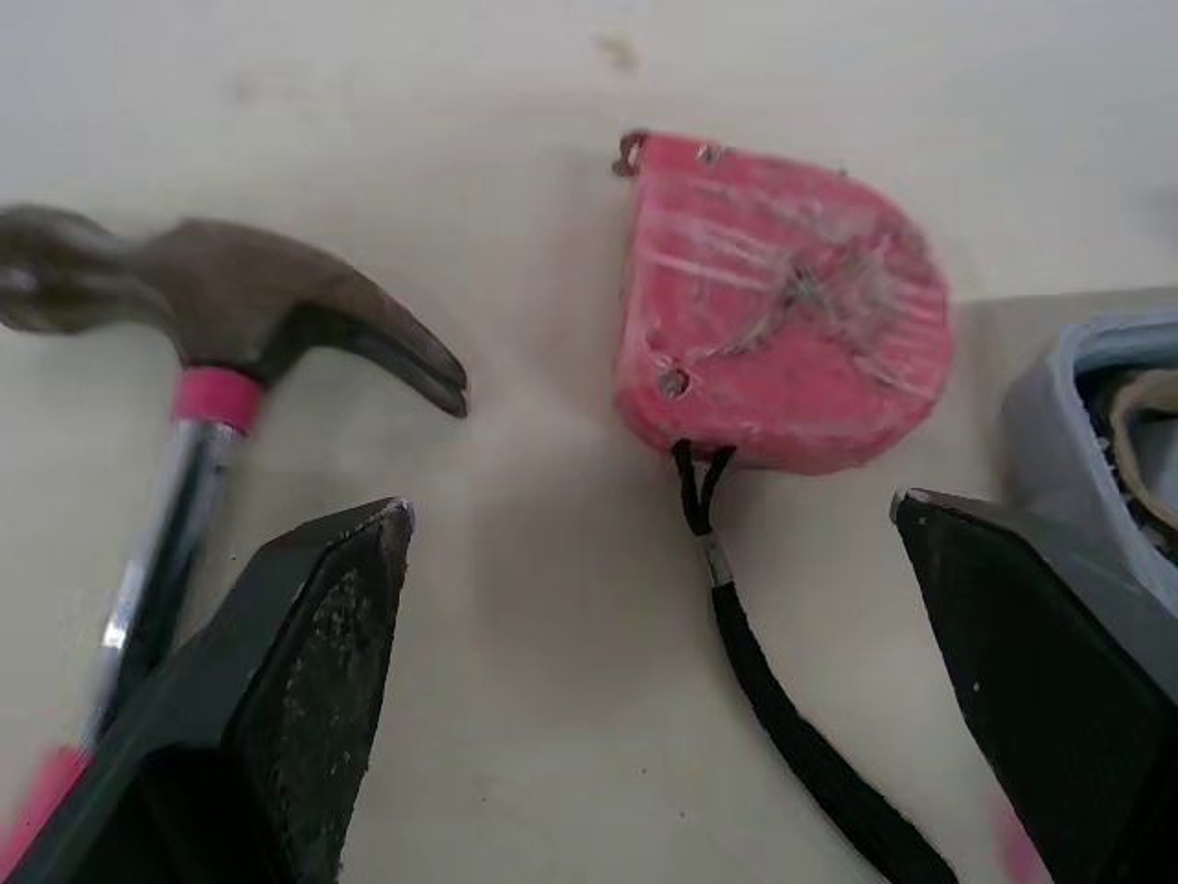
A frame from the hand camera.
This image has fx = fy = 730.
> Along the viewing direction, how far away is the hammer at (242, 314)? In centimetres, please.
10.6 cm
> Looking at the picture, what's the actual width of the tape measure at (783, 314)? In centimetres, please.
5.7 cm
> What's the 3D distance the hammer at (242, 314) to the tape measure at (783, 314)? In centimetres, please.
8.5 cm
